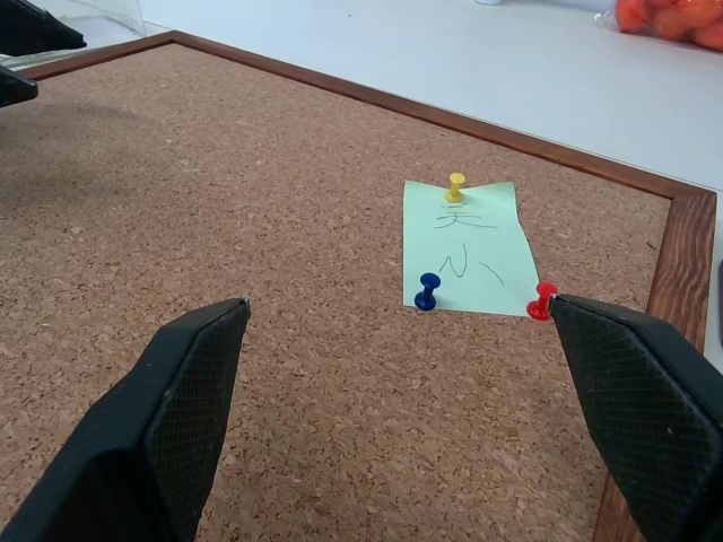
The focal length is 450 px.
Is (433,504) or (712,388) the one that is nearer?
(712,388)

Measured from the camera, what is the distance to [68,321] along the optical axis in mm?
149

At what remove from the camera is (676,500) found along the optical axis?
0.205 feet

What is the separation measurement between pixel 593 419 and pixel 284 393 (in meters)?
0.08

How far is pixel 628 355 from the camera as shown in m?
0.07

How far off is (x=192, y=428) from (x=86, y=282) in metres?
0.12

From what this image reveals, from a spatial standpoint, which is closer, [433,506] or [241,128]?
[433,506]

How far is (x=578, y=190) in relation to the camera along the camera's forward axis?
8.46 inches

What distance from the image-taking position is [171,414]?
0.211 ft

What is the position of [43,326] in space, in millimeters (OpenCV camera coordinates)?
(-103, 18, 147)

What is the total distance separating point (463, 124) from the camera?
0.26m

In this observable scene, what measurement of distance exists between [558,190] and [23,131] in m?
0.27

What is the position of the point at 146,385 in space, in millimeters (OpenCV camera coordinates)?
(-30, 17, 65)

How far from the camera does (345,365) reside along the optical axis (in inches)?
5.50

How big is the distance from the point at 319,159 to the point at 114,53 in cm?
21.0

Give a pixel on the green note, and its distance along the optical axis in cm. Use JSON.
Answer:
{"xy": [470, 250], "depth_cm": 17.5}

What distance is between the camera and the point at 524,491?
11.7 cm

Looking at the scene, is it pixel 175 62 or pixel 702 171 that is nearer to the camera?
pixel 702 171

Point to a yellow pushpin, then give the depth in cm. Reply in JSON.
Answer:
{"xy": [455, 185], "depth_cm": 19.5}
